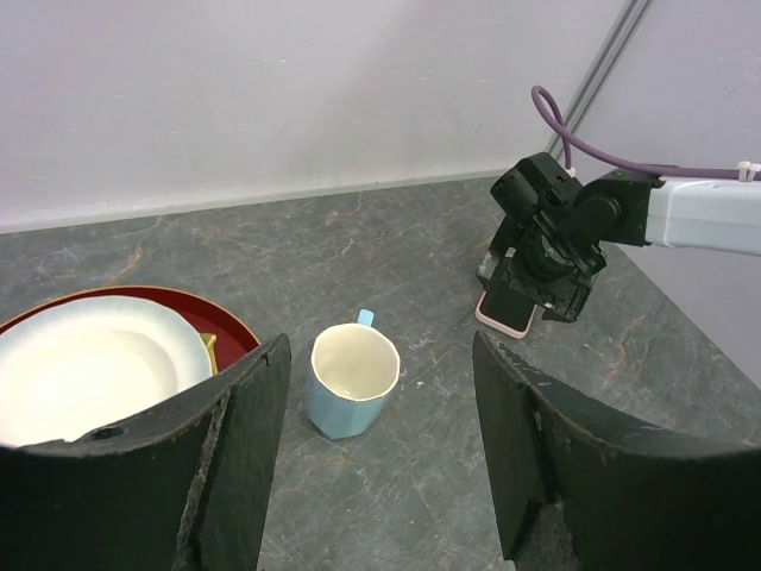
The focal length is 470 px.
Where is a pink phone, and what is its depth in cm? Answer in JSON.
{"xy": [511, 315], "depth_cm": 64.8}
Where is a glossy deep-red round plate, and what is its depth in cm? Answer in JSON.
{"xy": [236, 339], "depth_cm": 52.9}
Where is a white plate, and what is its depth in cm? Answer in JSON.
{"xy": [90, 362], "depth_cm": 42.4}
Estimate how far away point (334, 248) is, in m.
0.67
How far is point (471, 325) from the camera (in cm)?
63.5
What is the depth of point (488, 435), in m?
0.13
